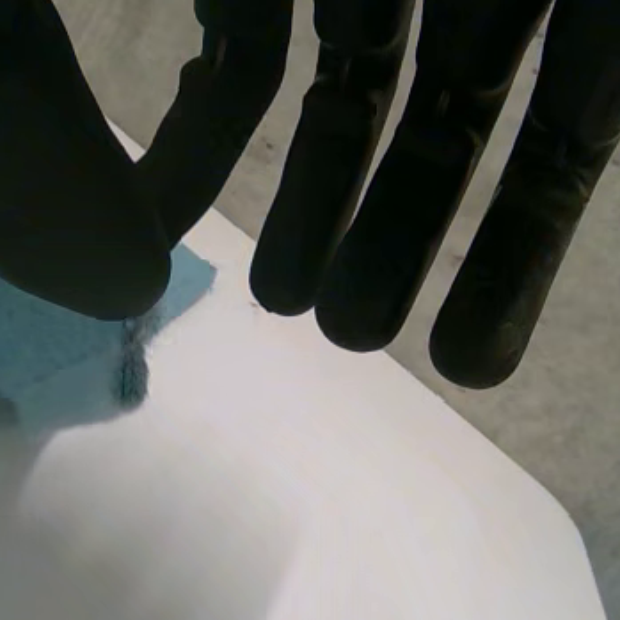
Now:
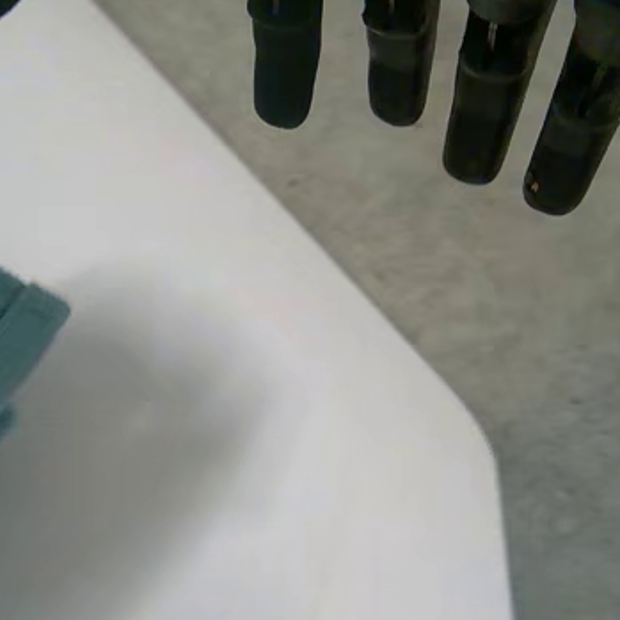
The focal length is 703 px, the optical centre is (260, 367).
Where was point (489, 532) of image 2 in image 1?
[586, 589]
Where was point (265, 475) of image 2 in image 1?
[416, 544]
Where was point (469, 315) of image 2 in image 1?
[539, 412]
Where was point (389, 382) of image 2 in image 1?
[483, 474]
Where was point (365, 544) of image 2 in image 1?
[493, 593]
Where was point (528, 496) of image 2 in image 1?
[616, 564]
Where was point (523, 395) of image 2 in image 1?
[595, 475]
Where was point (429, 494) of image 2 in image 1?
[532, 559]
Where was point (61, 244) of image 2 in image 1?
[252, 395]
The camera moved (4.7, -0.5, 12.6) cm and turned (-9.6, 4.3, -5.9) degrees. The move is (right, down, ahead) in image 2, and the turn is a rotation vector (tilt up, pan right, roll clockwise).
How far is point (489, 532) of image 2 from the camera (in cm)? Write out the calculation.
In image 1: (586, 589)
Lens distortion: small
Without the rotation = (586, 589) rotated by (9.6, -4.3, 5.9) degrees = (496, 488)
Parallax in y = 488 - 532 = -44 px
Pixels from centre = 488 - 367 = 121 px
Depth = (focal length * move down - pixels from centre * move ahead) / parallax = (703 * (-0.5) - 121 * 12.6) / (-44) = (-351.5 - 1524.6) / (-44) = -1876.1 / (-44) = 42.6 cm
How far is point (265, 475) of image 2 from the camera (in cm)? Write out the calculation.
In image 1: (416, 544)
Lens distortion: small
Without the rotation = (416, 544) rotated by (9.6, -4.3, 5.9) degrees = (346, 433)
Parallax in x = 346 - 265 = 81 px
Pixels from centre = 346 - 260 = 86 px
Depth = (focal length * move right - pixels from centre * move ahead) / parallax = (703 * 4.7 - 86 * 12.6) / 81 = (3304.1 - 1083.6) / 81 = 2220.5 / 81 = 27.4 cm
